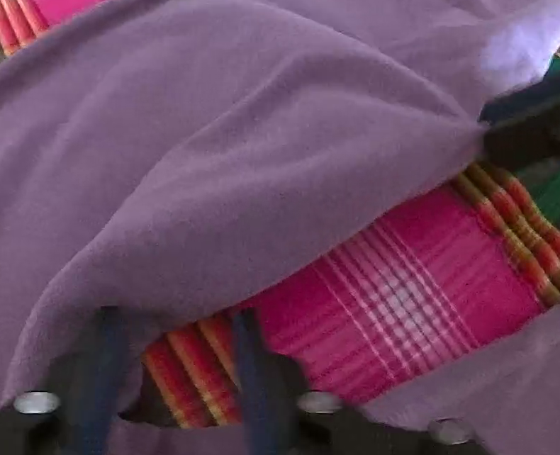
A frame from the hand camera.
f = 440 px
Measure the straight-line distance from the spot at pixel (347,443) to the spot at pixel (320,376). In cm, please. Approximately 5.6cm
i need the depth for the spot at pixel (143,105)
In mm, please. Approximately 155mm
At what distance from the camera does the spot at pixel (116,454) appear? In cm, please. Approximately 10.0cm
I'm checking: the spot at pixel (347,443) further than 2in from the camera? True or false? True
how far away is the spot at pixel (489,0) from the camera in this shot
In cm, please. Approximately 21.3cm
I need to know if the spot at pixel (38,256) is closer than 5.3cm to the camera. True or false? False
